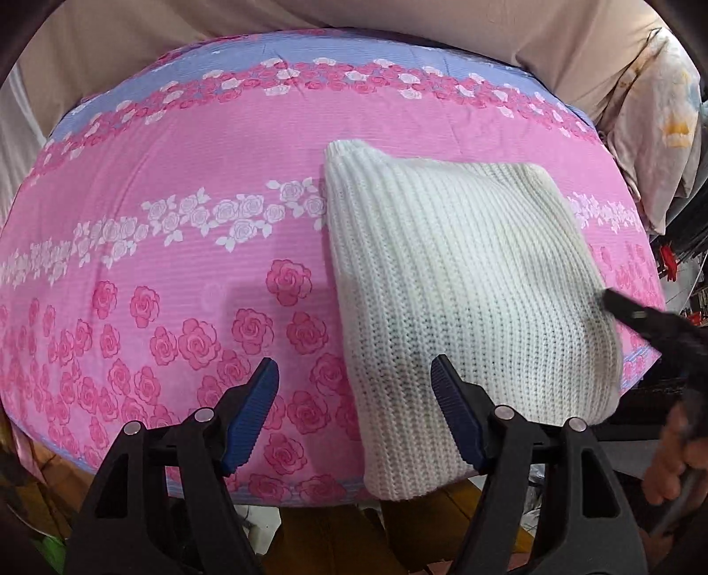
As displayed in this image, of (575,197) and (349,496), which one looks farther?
(575,197)

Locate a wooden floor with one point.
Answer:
(327, 531)

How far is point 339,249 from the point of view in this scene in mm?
182

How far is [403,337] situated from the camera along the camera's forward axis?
146mm

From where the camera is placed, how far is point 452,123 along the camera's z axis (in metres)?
0.302

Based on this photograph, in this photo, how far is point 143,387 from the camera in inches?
6.73

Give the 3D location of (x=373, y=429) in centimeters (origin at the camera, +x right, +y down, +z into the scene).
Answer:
(1.2, 8.2, 14.5)

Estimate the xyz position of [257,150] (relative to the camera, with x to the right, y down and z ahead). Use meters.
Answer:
(-0.098, -0.144, 0.248)

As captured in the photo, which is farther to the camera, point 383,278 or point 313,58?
point 313,58

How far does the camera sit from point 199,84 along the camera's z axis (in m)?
0.284

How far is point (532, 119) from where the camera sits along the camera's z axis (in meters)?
0.359

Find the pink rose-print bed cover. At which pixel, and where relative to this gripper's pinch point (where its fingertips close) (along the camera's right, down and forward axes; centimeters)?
[176, 186], offset (-17.9, -14.0, 9.3)

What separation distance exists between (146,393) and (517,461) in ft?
0.819

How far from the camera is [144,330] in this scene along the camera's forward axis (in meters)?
0.185

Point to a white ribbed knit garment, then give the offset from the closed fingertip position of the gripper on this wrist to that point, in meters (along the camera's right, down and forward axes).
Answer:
(460, 288), offset (0.063, -0.035, 0.021)

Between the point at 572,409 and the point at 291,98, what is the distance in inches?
17.02

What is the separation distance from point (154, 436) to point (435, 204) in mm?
195

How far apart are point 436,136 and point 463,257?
0.690 ft

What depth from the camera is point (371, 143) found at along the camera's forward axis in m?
0.266
